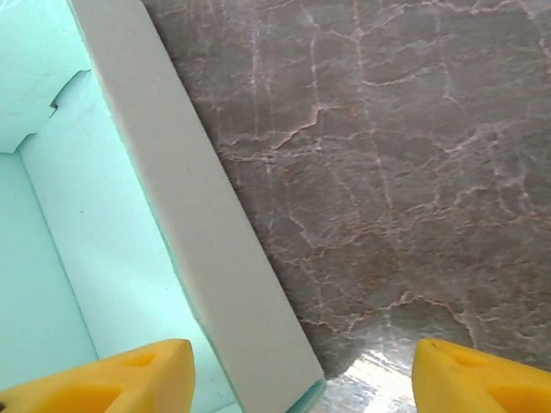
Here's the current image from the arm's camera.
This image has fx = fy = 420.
- Depth reading at the pale mint-green card box at pixel column 115, row 225, in centimetres? Leave out the unit.
= 17.1
- How far is the spot at column 184, row 241 from where the picture was taken, in centimetres? Leave out the unit.
= 10.5
- At what distance from the camera does the spot at column 12, row 49 appear, in centimetres? Leave out the unit.
= 14.8
- Along the viewing direction, how far away is the spot at column 206, row 360, in centimetres? Leave out the unit.
= 15.1
- Please estimate how far the spot at column 202, row 165 lies from the pale mint-green card box at pixel column 115, row 225. Measure in centimetres. Leave out the unit.
= 6.2
- Which one is closer to the lens, the spot at column 202, row 165 or the spot at column 47, row 296, in this image?
= spot at column 202, row 165
- What's the as-the-crow-flies distance from the spot at column 206, row 360 to the spot at column 184, row 241, in centimetres? Leave out the unit.
= 6.6
